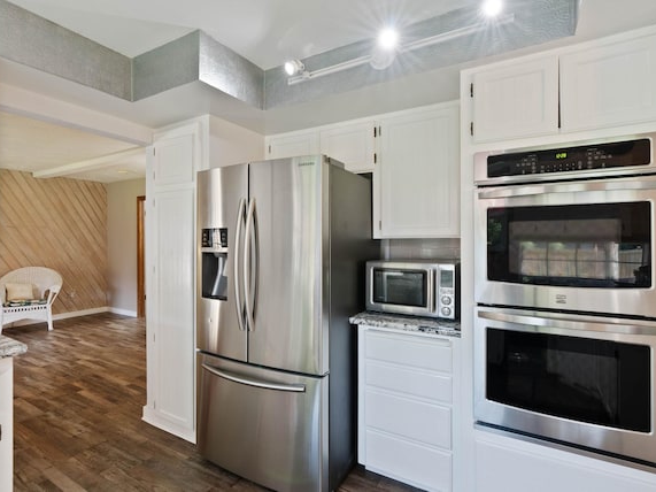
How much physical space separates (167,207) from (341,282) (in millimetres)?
1533

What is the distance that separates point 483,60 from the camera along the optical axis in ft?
5.57

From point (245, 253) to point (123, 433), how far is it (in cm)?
182

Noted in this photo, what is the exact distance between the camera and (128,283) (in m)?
6.57

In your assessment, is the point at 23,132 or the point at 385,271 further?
the point at 23,132

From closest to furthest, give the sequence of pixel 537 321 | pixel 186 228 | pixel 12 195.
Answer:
1. pixel 537 321
2. pixel 186 228
3. pixel 12 195

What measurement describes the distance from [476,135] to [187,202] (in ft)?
6.44

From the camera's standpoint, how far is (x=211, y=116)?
2472 millimetres

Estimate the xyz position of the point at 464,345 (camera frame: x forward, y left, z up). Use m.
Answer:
(1.78, -0.72, -0.52)

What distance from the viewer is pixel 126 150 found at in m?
4.45

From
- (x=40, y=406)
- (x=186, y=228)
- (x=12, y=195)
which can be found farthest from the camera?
(x=12, y=195)

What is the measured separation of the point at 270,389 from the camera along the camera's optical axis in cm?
193

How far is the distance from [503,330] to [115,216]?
7.23 metres

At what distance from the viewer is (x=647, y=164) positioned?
1.39m

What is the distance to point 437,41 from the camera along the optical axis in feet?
5.54

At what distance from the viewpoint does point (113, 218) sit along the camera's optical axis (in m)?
6.84

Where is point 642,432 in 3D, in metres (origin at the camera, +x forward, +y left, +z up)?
(1.39, -1.32, -0.78)

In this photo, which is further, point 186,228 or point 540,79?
point 186,228

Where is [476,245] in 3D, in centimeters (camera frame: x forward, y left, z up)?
(174, -76, 0)

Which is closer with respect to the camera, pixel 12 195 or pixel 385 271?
pixel 385 271

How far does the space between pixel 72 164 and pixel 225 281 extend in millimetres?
4572

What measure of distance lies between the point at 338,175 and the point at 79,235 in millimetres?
6546

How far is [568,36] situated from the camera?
149 centimetres
